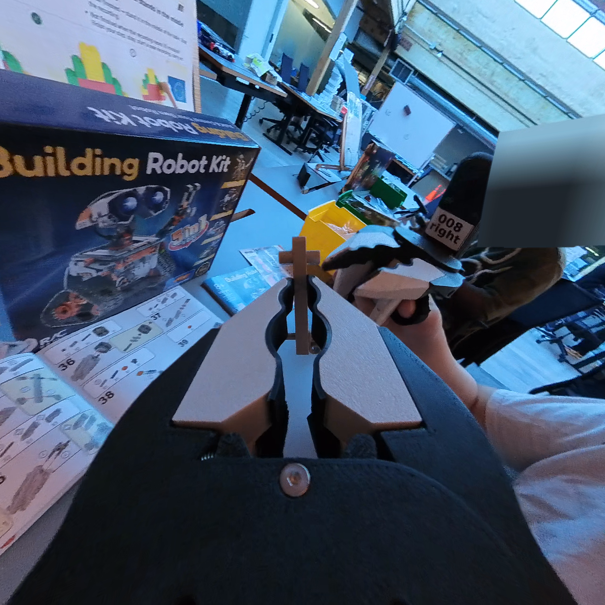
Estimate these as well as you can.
**Depth estimate for point <75, 105>, please. Answer in cm. Digits only.**
16.5

**What's the depth of point <153, 272> in this frame in cm? Digits only.**
31.3

**Along the camera's depth axis, how much farther is point <279, 169> than point <304, 379> in cm? Digits only.**
66.6

